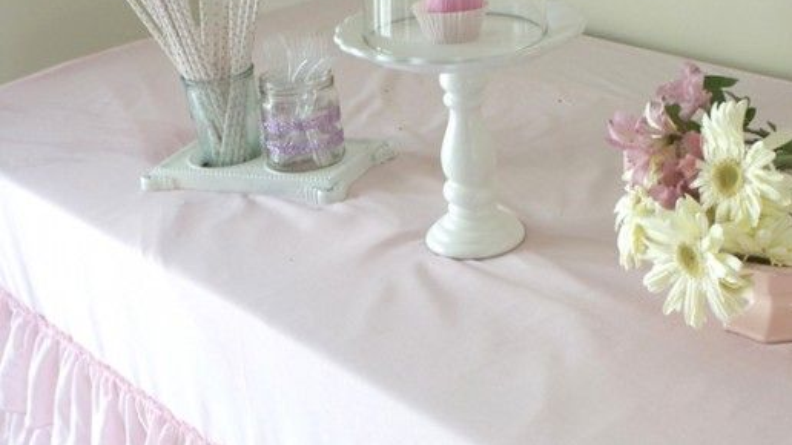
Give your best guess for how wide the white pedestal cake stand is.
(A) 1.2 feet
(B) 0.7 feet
B
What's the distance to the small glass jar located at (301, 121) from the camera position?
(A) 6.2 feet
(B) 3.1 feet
A
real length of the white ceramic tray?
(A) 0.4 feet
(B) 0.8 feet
B
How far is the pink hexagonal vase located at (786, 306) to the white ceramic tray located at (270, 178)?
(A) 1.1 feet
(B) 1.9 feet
B
